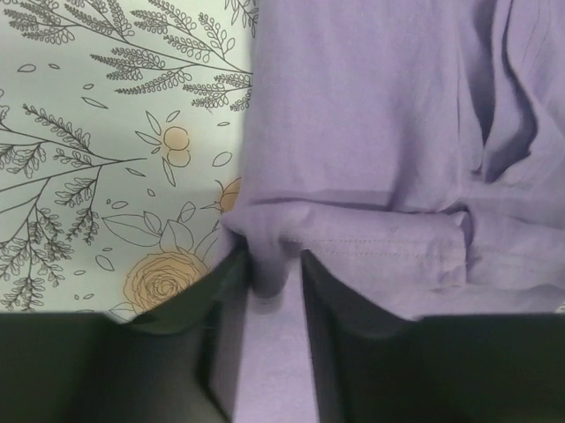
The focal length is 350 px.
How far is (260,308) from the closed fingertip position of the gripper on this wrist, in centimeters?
3.8

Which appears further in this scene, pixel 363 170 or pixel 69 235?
pixel 363 170

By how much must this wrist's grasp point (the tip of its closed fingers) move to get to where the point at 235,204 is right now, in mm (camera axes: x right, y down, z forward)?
(-17, -23, 8)

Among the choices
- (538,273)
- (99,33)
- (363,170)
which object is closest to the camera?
(99,33)

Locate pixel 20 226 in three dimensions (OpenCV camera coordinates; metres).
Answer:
(-0.105, 0.005, 0.141)

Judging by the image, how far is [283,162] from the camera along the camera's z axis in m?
0.16

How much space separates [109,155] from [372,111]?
11.9 cm

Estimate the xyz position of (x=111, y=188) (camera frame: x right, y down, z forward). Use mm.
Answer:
(-69, -11, 146)

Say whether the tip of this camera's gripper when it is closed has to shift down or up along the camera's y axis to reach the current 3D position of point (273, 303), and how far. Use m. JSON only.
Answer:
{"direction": "down", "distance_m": 0.027}

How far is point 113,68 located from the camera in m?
0.13

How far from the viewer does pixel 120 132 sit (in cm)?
14.0

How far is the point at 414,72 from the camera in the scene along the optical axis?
0.16 meters

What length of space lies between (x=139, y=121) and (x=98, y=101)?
16 mm

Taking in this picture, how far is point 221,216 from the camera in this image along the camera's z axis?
14.9 centimetres

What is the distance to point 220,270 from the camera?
0.12m

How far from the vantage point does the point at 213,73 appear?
142mm

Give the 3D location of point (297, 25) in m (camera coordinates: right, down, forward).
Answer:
(0.009, -0.079, 0.142)

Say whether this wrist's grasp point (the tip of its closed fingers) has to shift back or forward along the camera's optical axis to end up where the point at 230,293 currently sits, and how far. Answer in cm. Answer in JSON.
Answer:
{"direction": "back", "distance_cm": 5.5}

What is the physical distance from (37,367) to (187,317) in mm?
47

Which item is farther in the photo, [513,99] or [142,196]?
[513,99]

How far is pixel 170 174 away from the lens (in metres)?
0.15

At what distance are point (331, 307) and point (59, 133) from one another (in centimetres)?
12.3

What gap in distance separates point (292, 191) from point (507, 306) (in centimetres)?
17.8

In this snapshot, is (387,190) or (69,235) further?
(387,190)

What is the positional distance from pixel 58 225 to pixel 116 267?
3.0cm

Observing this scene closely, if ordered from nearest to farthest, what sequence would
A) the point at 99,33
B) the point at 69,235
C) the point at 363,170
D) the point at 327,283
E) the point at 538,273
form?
the point at 327,283, the point at 99,33, the point at 69,235, the point at 363,170, the point at 538,273

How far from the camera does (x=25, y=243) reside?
0.14 metres
